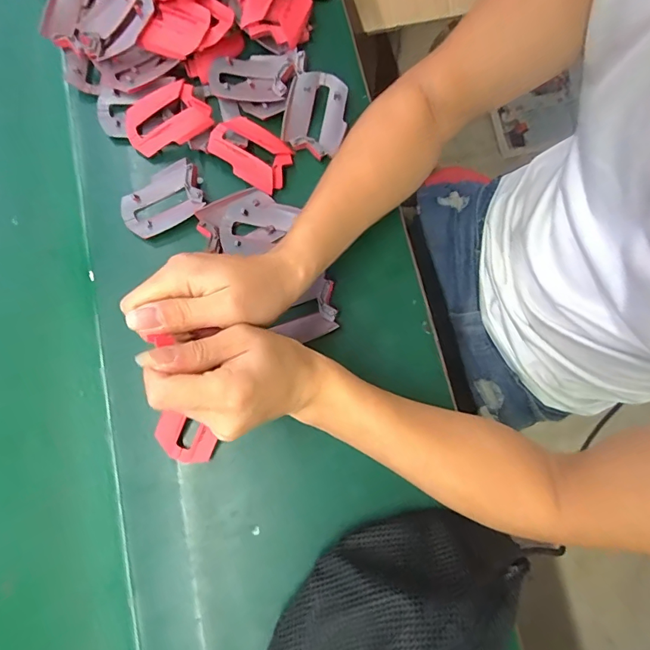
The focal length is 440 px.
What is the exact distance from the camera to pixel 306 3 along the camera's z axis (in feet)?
1.47

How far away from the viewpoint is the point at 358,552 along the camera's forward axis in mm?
343

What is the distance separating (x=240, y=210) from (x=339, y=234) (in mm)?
113

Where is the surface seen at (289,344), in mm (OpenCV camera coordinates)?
(-24, 14, 300)

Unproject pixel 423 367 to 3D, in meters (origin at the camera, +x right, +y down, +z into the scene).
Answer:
(0.091, 0.039, 0.406)

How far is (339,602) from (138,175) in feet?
1.40

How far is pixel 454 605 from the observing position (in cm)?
30.3

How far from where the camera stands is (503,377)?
0.50m

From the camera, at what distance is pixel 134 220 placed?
41.0cm

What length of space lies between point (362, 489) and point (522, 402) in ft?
0.79

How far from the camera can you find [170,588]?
14.13 inches

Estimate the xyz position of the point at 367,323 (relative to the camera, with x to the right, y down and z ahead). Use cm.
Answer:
(3.9, -0.1, 40.3)

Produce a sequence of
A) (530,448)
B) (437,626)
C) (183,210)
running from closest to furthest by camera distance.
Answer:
(437,626) → (530,448) → (183,210)

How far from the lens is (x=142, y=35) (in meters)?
0.42

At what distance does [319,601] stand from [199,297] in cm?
24.5

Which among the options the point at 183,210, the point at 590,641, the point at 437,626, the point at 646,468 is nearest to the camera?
the point at 646,468

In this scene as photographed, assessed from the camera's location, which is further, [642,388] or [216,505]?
[642,388]

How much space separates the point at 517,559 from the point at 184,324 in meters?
0.31

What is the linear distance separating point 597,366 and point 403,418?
0.23 metres

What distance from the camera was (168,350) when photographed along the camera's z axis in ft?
0.85

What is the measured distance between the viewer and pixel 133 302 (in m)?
0.27

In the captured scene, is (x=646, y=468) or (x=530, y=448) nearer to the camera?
(x=646, y=468)

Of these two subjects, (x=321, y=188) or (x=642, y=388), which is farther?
(x=642, y=388)
